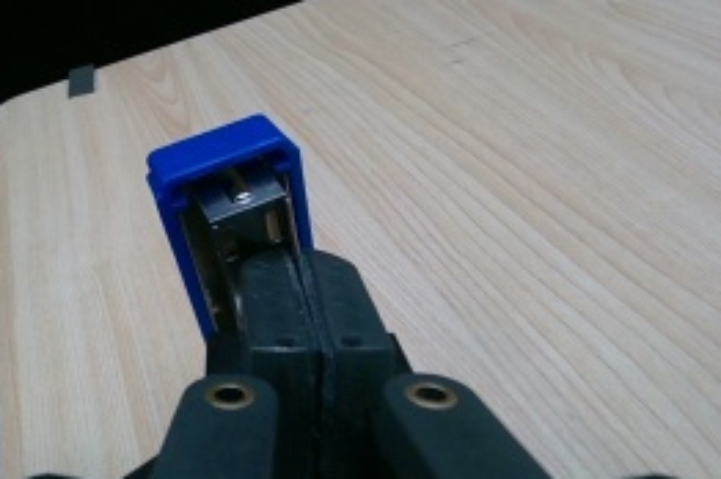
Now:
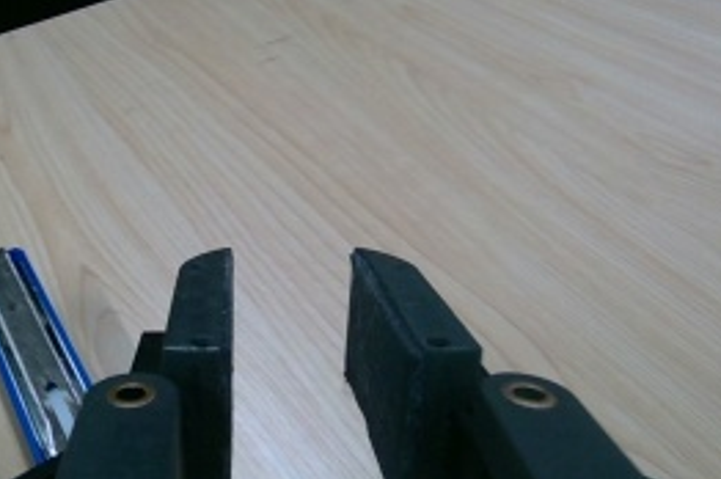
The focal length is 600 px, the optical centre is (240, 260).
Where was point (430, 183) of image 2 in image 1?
[659, 190]
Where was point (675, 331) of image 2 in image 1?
out of view
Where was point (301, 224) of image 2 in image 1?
[502, 229]
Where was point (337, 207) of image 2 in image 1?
[544, 213]
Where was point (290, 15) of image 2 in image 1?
[476, 16]
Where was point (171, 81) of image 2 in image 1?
[351, 82]
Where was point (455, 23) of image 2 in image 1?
[677, 18]
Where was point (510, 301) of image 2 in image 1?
out of view
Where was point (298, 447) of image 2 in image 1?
hidden
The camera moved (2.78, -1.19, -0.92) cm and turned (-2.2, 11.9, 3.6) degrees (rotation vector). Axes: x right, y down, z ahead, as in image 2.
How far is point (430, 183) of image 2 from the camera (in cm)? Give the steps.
Same point in image 1: (659, 190)
Lens distortion: small
Without the rotation = (659, 190) rotated by (2.2, -11.9, -3.6) degrees = (492, 156)
Shift in x = 492 - 430 = 62 px
Pixels from centre = 492 - 240 = 252 px
Depth = (focal length * move right - pixels from centre * move ahead) / shift = (600 * 2.78 - 252 * (-0.92)) / 62 = (1668 - (-231.84)) / 62 = 1899.84 / 62 = 30.6 cm
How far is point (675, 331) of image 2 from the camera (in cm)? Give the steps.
Same point in image 1: out of view, so can't triangulate
Depth ~ 22.5 cm
